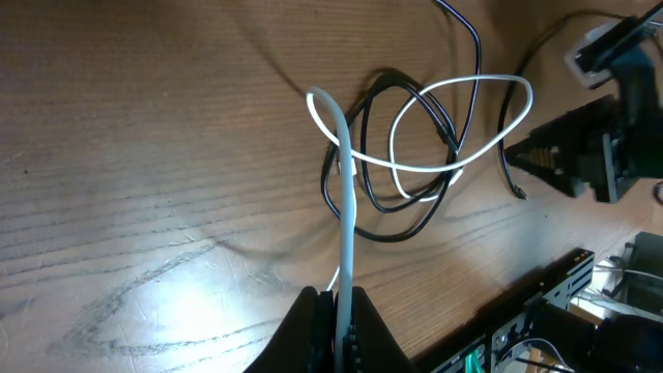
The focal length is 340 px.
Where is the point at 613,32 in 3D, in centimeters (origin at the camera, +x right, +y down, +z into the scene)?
(21.2, -11.7, 25.2)

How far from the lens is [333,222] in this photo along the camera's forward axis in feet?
0.91

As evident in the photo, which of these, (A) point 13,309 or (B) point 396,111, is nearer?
(A) point 13,309

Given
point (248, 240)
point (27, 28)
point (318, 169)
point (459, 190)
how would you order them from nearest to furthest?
point (27, 28) < point (248, 240) < point (318, 169) < point (459, 190)

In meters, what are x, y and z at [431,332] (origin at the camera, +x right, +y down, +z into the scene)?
(0.110, 0.165, 0.381)

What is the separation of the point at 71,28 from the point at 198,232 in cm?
12.9

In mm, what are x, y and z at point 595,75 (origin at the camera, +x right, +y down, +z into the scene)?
(205, -88, 261)

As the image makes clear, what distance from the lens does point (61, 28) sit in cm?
16.5

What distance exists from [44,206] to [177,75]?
99 mm

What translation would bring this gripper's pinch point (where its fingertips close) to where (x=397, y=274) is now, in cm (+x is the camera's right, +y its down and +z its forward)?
(6.3, 5.2, 23.7)

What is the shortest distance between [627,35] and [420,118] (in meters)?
0.16

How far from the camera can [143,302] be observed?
209 mm

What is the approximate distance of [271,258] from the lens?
0.830 feet

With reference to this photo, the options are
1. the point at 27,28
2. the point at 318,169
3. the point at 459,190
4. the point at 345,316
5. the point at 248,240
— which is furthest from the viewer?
the point at 459,190

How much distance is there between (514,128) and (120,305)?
41.9 cm

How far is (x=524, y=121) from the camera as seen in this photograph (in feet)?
1.33

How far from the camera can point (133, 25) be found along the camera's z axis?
0.592 ft

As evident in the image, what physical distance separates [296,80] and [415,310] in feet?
0.87

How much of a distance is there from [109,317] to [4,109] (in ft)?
0.41

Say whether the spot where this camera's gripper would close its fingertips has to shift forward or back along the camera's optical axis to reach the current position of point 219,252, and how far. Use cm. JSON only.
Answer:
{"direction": "forward", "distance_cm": 13.4}

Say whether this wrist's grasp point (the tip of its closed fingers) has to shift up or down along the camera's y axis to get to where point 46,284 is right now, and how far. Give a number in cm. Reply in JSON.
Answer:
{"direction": "down", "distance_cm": 1.9}

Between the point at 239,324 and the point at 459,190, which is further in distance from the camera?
the point at 459,190

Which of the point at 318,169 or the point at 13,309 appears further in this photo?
the point at 318,169

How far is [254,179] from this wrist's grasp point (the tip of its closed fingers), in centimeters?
15.4

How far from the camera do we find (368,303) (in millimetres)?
81

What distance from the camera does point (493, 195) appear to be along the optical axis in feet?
1.31

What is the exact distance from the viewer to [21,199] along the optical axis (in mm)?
169
